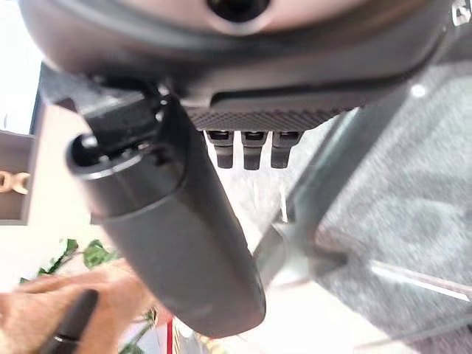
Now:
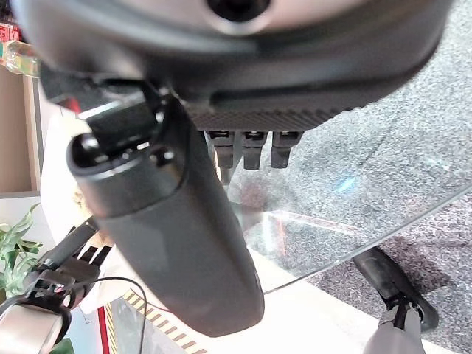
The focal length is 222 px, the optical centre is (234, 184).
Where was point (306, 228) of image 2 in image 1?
[403, 282]
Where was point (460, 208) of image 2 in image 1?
out of view
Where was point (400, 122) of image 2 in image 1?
out of view
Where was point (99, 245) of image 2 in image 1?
hidden
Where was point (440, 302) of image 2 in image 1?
out of view
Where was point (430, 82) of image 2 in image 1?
out of view
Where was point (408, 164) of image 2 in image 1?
out of view
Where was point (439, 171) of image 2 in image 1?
out of view
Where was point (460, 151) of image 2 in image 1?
out of view
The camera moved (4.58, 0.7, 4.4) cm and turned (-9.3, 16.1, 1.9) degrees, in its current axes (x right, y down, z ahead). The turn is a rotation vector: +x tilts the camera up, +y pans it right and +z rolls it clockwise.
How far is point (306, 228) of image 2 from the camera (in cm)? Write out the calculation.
Same point in image 1: (403, 282)
Lens distortion: small
With the camera's turn undone = (403, 282) rotated by (9.3, -16.1, -1.9) degrees = (317, 227)
Parallax in x = 317 − 306 = 11 px
Pixels from centre = 317 − 234 = 83 px
Depth = (focal length × move right − pixels from centre × move ahead) ÷ parallax = (222 × 4.58 − 83 × 4.4) ÷ 11 = (1016.76 − 365.2) ÷ 11 = 651.56 ÷ 11 = 59.2 cm
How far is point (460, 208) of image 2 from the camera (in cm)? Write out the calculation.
Same point in image 1: out of view, so can't triangulate
Depth ≈ 41.8 cm
